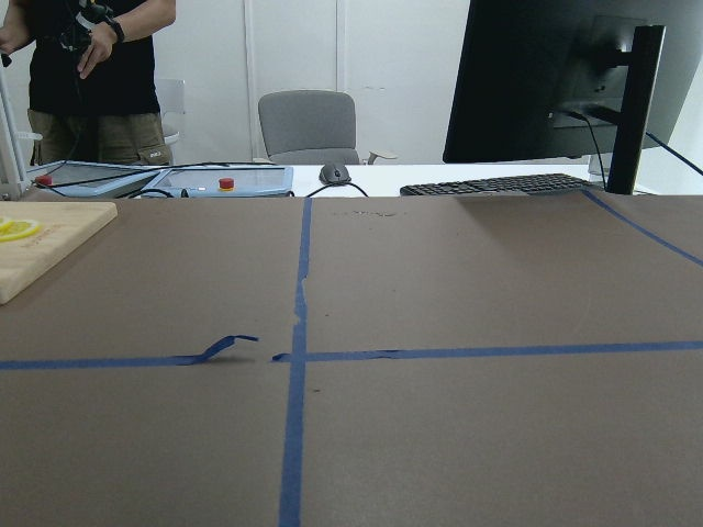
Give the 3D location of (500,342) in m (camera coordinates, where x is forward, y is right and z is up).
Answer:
(0.368, 0.107, -0.058)

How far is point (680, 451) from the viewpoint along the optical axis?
0.268 m

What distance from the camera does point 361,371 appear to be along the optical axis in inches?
13.05

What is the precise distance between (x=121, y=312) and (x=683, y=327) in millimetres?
438

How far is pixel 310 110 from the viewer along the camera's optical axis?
7.065 ft

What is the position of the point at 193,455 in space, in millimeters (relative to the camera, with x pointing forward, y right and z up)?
(262, -82, -100)

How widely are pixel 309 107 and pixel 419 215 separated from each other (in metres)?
1.640

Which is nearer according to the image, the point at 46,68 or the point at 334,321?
the point at 334,321

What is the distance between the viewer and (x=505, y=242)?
56.0cm

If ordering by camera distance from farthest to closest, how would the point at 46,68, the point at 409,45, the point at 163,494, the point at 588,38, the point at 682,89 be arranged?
the point at 409,45, the point at 46,68, the point at 682,89, the point at 588,38, the point at 163,494

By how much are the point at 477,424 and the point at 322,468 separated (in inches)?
3.63

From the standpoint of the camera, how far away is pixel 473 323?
1.291 ft

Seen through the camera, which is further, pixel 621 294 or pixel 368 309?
pixel 621 294

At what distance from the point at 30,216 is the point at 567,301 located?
1.822ft

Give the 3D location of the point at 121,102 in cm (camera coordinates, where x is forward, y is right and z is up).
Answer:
(153.7, -70.1, 48.3)

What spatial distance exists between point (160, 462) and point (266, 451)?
0.053 metres

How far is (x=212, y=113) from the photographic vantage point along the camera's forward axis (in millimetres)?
2477

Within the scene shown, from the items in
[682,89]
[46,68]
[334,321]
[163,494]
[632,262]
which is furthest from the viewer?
[46,68]

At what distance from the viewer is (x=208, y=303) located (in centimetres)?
41.6

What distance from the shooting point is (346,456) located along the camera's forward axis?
26.3cm

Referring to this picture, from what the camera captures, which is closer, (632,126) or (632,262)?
(632,262)

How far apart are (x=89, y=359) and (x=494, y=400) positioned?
0.265 m

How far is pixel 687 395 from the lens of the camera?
0.313m
